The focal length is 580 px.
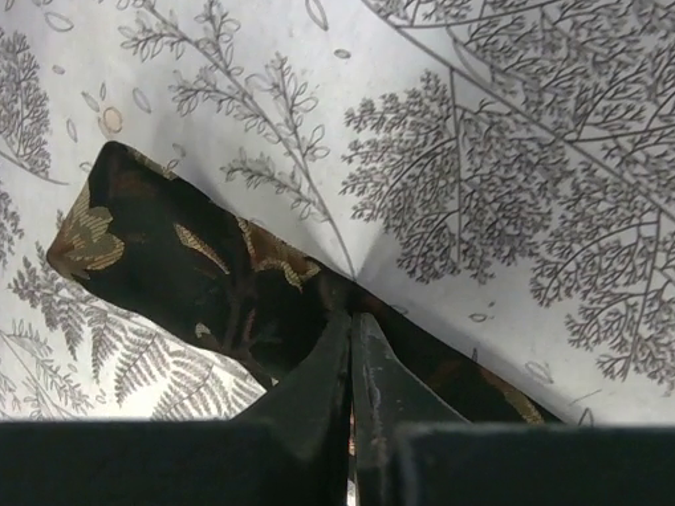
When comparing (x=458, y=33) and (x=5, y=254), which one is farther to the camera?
(x=5, y=254)

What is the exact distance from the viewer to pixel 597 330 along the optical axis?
0.413 ft

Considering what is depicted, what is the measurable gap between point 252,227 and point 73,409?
0.449 ft

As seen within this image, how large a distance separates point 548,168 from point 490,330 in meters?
0.042

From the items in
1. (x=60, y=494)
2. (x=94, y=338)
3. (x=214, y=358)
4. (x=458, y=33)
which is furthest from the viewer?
(x=94, y=338)

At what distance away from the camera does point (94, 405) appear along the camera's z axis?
0.231 meters

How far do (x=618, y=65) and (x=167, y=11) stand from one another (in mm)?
111

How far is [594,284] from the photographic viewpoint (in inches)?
4.85

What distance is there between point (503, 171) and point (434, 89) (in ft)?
0.077

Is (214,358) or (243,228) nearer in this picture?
(243,228)

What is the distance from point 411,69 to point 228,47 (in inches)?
1.95

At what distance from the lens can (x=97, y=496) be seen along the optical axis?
32 millimetres

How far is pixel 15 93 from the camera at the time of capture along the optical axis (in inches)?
7.48

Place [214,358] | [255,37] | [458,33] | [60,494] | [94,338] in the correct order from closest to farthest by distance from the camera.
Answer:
[60,494], [458,33], [255,37], [214,358], [94,338]

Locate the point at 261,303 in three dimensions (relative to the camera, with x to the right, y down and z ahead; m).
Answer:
(-0.020, 0.014, 0.153)

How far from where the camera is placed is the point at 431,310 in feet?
0.474

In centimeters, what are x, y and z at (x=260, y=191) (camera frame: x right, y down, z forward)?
(-2.1, -1.7, 15.7)

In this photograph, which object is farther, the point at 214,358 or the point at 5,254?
the point at 5,254

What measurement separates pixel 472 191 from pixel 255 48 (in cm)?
6.4

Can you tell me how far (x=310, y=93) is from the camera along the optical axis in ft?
0.459

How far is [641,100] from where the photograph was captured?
107mm

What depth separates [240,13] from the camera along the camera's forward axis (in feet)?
0.464

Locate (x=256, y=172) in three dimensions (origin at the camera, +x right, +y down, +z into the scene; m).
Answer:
(-0.022, -0.022, 0.155)
